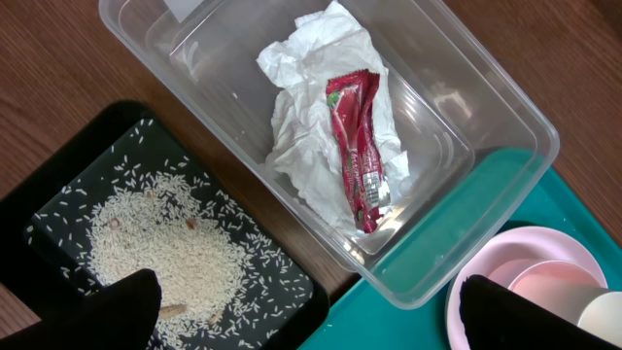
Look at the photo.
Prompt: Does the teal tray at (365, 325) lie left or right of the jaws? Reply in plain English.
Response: For alignment with the teal tray at (365, 325), the direction of travel is right.

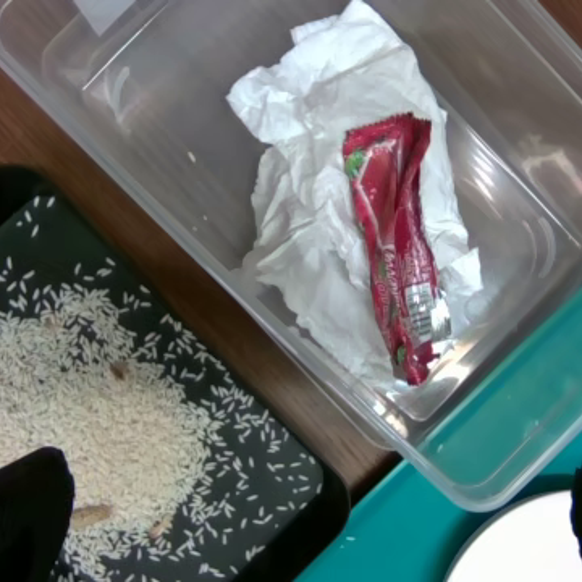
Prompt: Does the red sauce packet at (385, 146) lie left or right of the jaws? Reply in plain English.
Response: For alignment with the red sauce packet at (385, 146), the direction of travel is right.

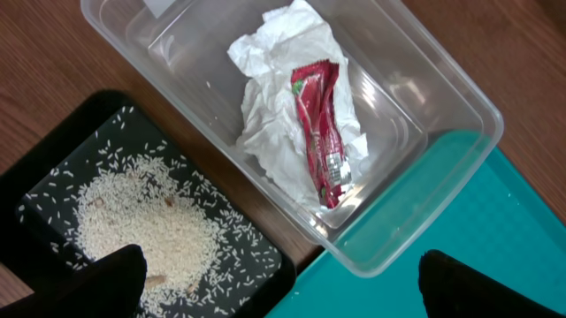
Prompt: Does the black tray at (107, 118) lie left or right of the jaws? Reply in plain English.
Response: For alignment with the black tray at (107, 118), the direction of travel is left.

